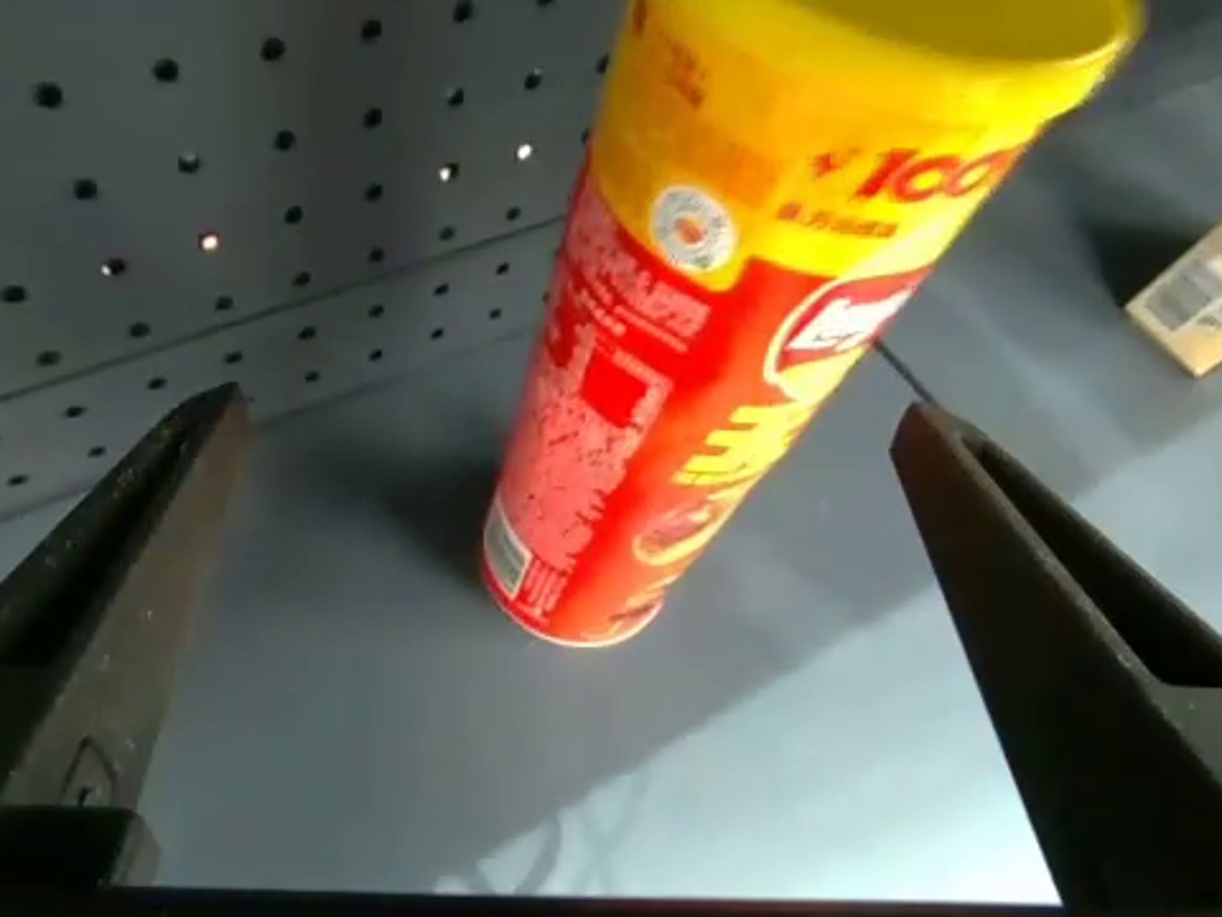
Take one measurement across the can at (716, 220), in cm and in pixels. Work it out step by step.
True size ≈ 6.0 cm
Endpoints: (600, 123), (866, 345)
Apparent size = √((866 − 600)² + (345 − 123)²) = 346 px
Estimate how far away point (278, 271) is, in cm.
23.7
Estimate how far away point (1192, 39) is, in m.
0.42
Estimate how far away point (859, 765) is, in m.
0.25
